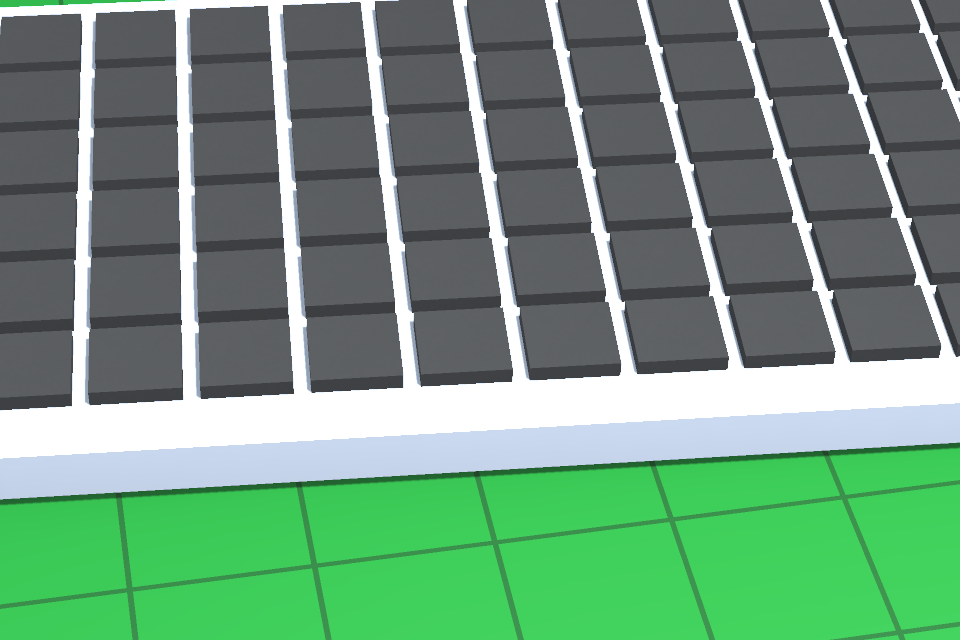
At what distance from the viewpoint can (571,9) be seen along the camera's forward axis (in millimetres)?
502

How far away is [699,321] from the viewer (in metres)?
0.433

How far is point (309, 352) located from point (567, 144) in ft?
0.247

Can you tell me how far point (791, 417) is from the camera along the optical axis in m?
0.425

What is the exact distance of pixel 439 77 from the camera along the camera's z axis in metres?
0.484

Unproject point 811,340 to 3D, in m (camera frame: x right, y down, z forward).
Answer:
(0.058, 0.004, 0.430)

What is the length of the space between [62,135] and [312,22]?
6.0 cm

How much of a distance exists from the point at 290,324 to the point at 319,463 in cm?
2.8

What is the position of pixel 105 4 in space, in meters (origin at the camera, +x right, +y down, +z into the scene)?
(-0.077, -0.065, 0.505)

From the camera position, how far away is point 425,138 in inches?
18.50

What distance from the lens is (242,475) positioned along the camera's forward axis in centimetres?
42.1

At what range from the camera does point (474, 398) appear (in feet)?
1.385

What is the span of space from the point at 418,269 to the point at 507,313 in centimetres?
1.8

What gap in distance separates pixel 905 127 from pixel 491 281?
0.094m

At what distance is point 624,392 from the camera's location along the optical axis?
424 mm

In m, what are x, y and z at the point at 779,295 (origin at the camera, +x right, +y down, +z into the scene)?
(0.054, -0.004, 0.439)

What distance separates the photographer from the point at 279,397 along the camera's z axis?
0.421m

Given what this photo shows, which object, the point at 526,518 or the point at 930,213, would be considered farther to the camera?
the point at 930,213

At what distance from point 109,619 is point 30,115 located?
116mm

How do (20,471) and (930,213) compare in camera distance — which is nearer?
(20,471)
